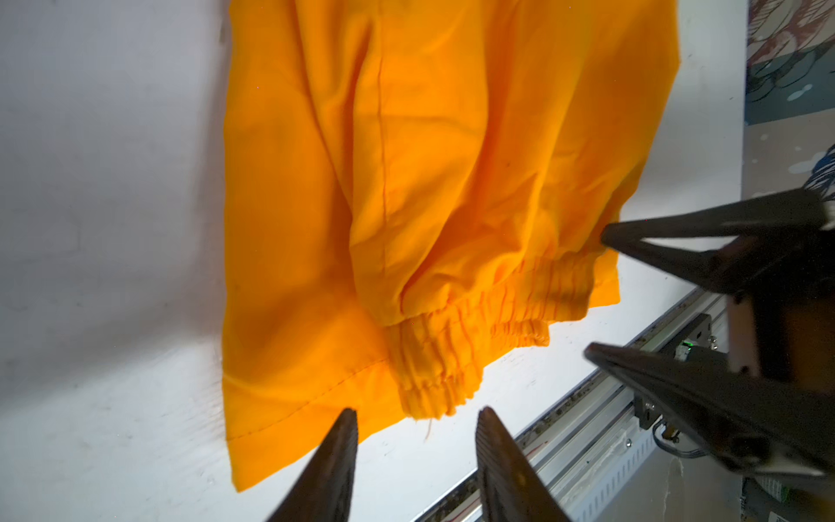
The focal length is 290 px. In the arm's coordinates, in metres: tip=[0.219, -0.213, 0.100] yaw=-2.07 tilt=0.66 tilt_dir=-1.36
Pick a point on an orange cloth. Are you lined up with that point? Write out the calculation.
Orange cloth: at (439, 135)
Going straight down, the gripper lands at: (353, 360)
Error right in the picture ≈ 0.026 m
Error up in the picture ≈ 0.095 m
Picture right, in the arm's axes = (cos(yaw), sin(yaw)) = (cos(-2.07), sin(-2.07)) = (-0.479, -0.878)
Picture up, in the arm's axes = (-sin(yaw), cos(yaw)) = (0.878, -0.479)
Move = error right * picture right + error up * picture up = 0.026 * (-0.479, -0.878) + 0.095 * (0.878, -0.479) = (0.071, -0.068) m
New position = tip + move = (0.219, -0.213) + (0.071, -0.068) = (0.290, -0.281) m
Length of the move = sqrt(0.071^2 + (-0.068)^2) = 0.098 m
Lined up (within 0.02 m)? 0.098 >= 0.02, so no
